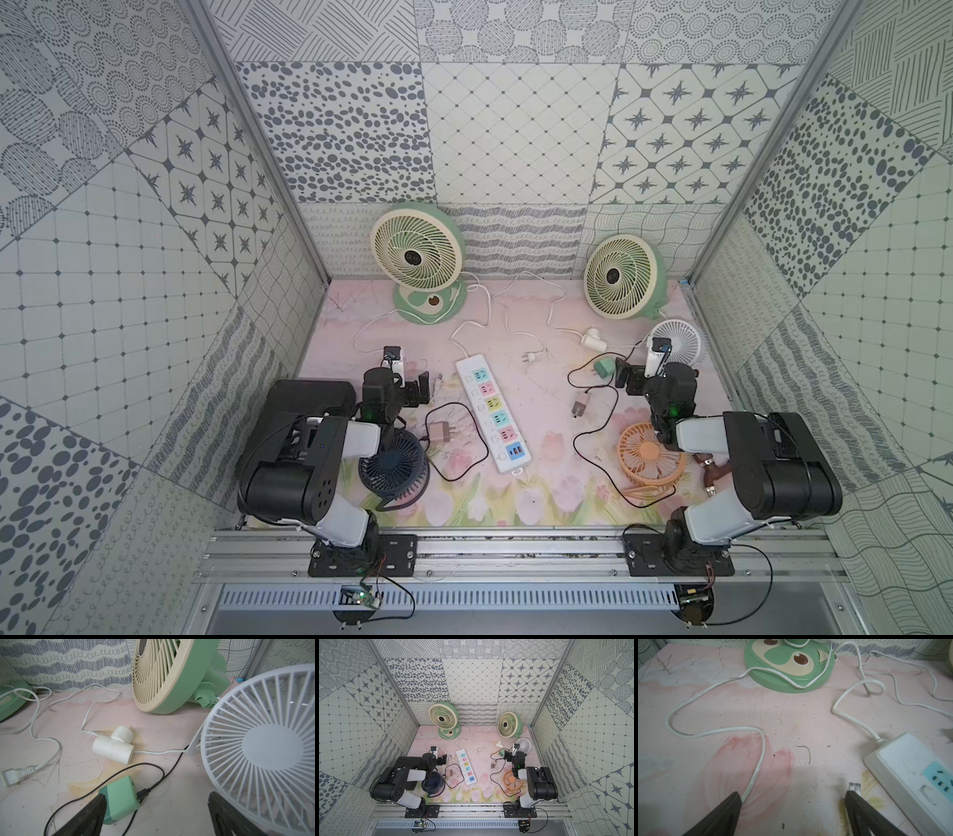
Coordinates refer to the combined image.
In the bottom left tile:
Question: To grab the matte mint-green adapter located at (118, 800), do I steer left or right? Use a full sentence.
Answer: With respect to the fingers, the matte mint-green adapter located at (118, 800) is located on the left.

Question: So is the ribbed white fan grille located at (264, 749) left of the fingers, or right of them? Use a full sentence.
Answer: With respect to the fingers, the ribbed white fan grille located at (264, 749) is located on the right.

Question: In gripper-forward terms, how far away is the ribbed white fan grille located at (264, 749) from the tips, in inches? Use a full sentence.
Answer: To be level with the ribbed white fan grille located at (264, 749), the gripper must still advance 0.9 in.

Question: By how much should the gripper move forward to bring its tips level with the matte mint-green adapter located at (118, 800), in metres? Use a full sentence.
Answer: The fingertips would draw level with the matte mint-green adapter located at (118, 800) after a forward move of 0.026 m.

